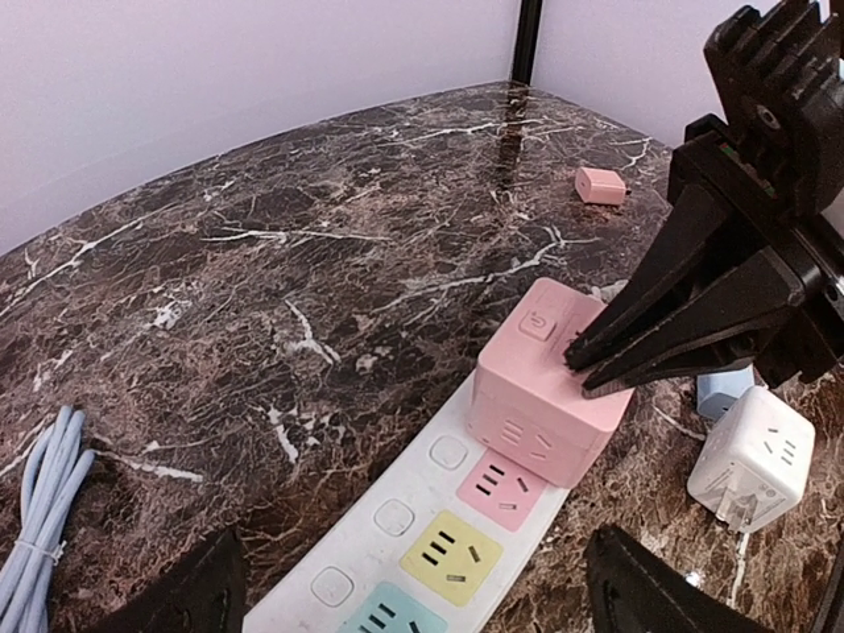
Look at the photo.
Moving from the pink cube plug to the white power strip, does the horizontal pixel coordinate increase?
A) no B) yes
A
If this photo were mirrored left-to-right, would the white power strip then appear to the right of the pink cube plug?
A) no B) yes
B
